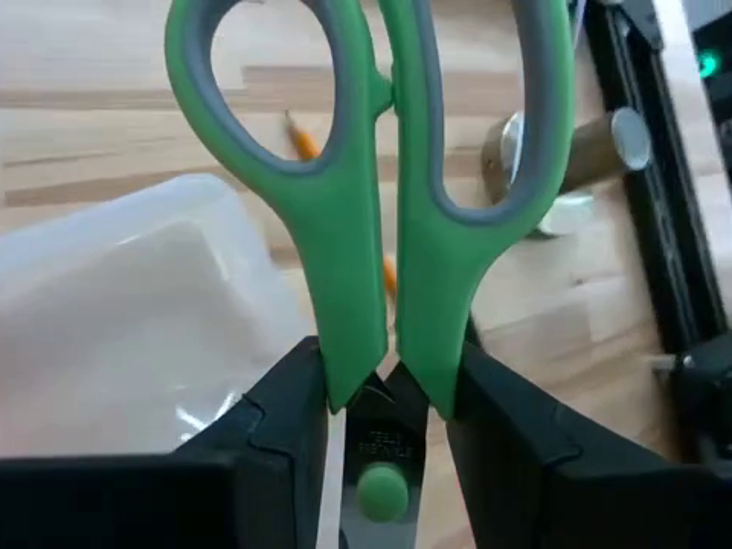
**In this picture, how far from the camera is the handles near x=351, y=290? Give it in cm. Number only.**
9.4

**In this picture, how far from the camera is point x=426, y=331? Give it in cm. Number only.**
9.6

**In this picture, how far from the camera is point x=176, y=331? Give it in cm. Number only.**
23.1

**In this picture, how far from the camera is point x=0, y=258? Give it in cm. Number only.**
20.2

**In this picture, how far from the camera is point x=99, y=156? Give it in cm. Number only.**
22.9

